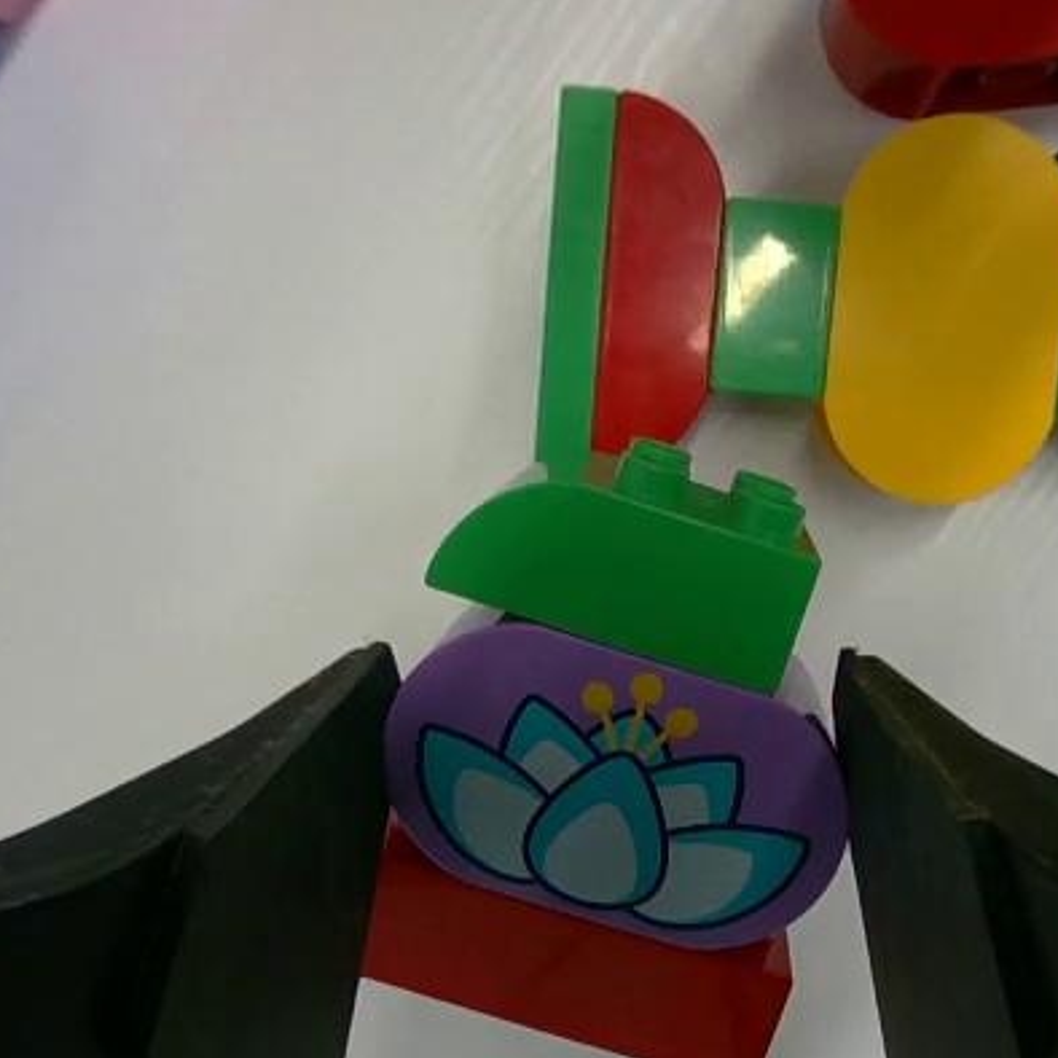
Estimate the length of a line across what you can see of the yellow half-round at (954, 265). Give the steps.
Actual size: about 6.2 cm
Opposite edges: (929, 503), (970, 116)
Size in the image = sqrt((970 - 929)^2 + (503 - 116)^2) = 389 px
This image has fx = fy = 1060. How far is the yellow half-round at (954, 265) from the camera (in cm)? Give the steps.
Distance = focal length * actual size / size in the image = 1060 * 6.2 / 389 = 16.9 cm
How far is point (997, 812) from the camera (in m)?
0.088
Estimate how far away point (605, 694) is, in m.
0.134
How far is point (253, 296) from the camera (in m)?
0.209
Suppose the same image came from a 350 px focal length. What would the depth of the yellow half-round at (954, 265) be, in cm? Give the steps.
Distance = focal length * actual size / size in the image = 350 * 6.2 / 389 = 5.6 cm
